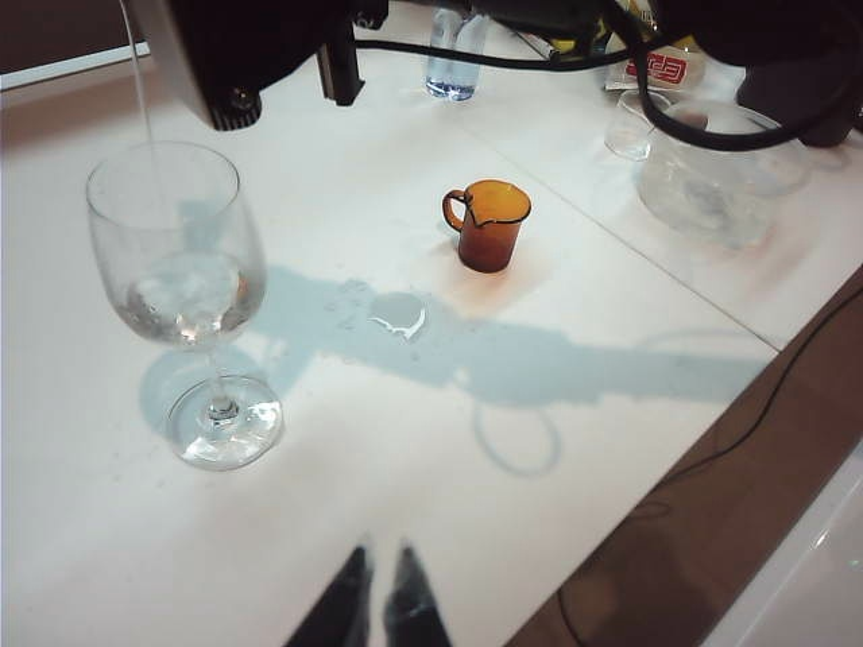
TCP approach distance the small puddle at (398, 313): 38.3 cm.
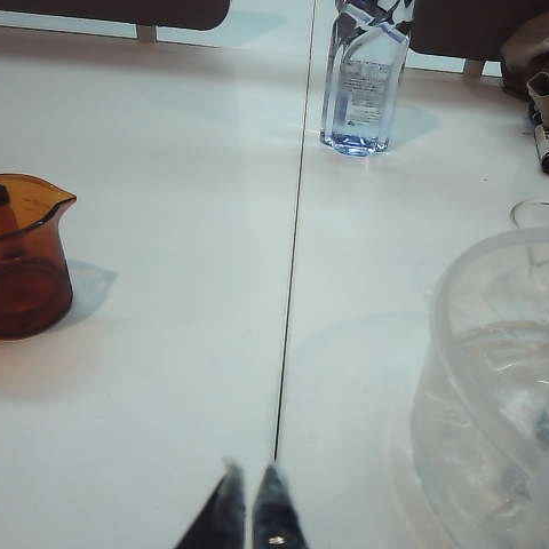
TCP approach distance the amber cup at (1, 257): 13.2 cm.
